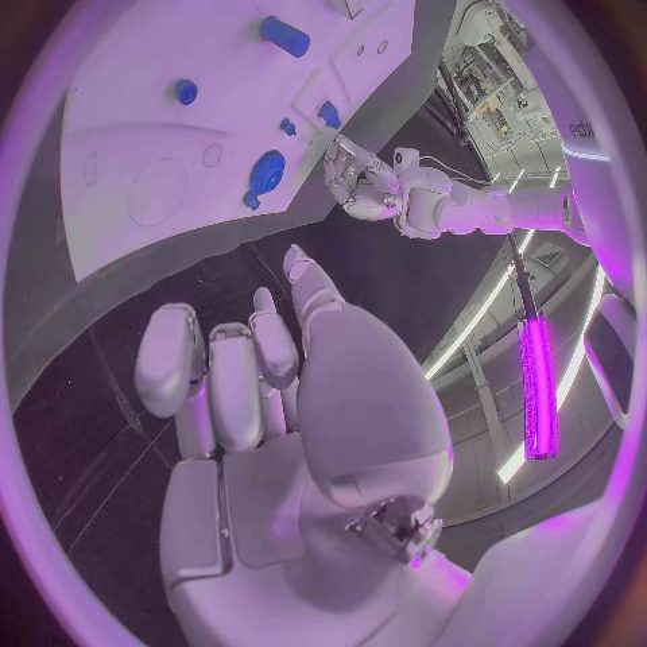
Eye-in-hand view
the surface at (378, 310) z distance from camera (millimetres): 1014
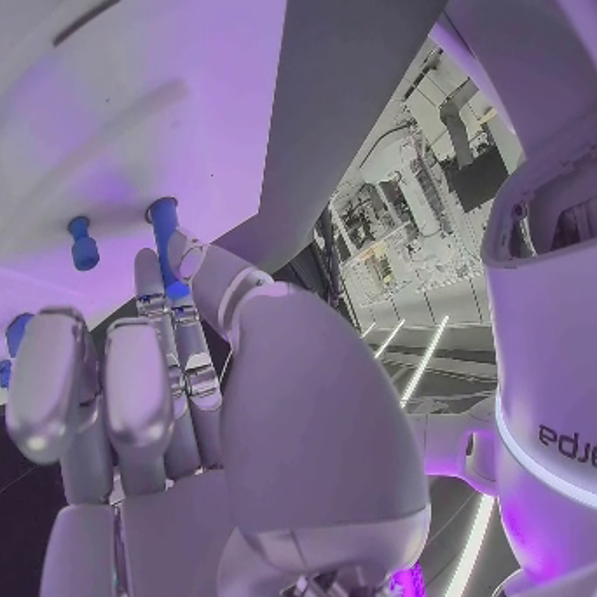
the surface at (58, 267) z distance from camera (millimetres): 91
